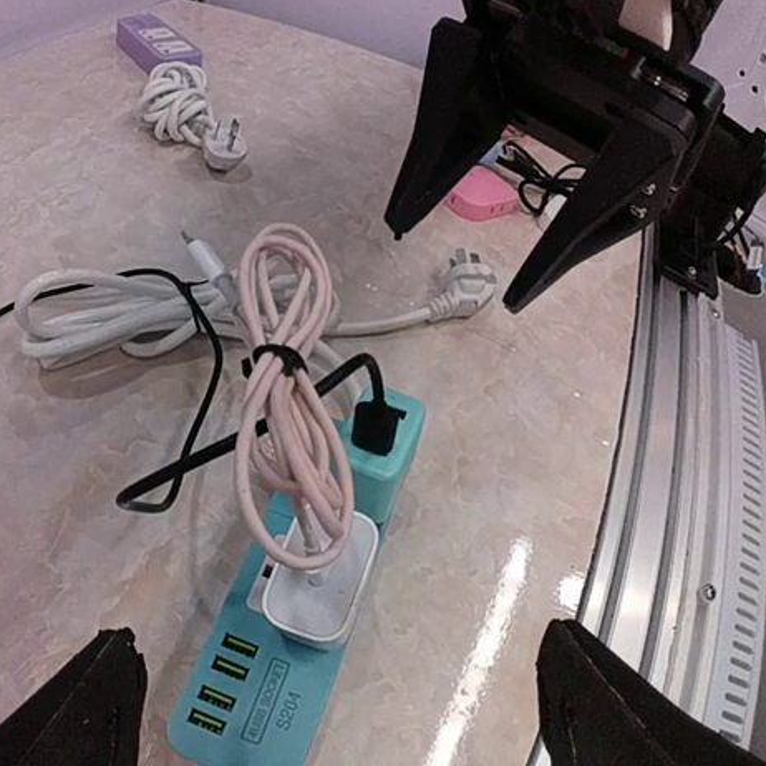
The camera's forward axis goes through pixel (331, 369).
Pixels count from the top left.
**Where does the white charger lie, in inches, relative to the point between the gripper's closed fingertips? Use camera axes x right, y up, z backward.**
(-0.2, -0.6, -2.8)

**What is the position of the teal power strip relative to the gripper's fingertip point, as x, y, z in inches with camera axes x right, y up, z backward?**
(-1.4, -2.6, -3.4)

